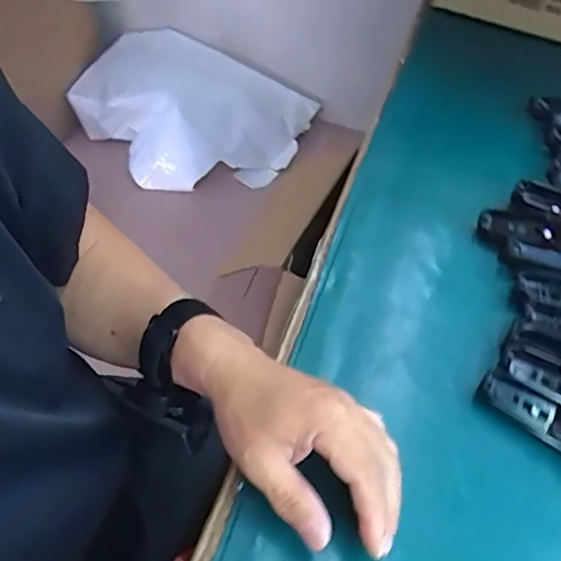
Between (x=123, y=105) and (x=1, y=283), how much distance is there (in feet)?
4.815

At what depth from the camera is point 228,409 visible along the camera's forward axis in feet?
1.152

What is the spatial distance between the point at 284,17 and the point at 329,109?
29.7 cm

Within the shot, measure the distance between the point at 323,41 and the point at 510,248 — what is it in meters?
1.345

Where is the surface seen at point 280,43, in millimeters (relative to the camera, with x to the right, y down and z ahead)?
(1, -735, 1789)

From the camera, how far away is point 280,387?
0.352 meters

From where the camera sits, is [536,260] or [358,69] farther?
[358,69]

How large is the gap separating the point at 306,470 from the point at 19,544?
0.170 m

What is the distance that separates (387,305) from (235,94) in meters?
1.253

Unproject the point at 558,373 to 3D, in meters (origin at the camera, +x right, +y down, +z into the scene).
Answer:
(0.206, 0.069, 0.429)

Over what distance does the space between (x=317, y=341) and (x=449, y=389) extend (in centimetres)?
11.2

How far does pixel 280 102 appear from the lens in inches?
63.73

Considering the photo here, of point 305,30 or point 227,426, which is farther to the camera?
point 305,30

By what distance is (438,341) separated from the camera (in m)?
0.454

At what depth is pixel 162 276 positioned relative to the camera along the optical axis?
0.444 m

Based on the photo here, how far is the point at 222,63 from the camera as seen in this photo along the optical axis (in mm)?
1614

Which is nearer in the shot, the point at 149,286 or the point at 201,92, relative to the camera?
the point at 149,286

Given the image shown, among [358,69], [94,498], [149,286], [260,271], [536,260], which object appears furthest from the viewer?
[358,69]

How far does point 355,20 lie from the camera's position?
1.513 m

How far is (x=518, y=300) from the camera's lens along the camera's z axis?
0.487 metres

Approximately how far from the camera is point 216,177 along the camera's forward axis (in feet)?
5.476

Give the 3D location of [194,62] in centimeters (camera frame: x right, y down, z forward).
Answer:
(-24.4, -61.4, 163.1)

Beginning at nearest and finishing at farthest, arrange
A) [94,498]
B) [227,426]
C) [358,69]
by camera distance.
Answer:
[227,426], [94,498], [358,69]
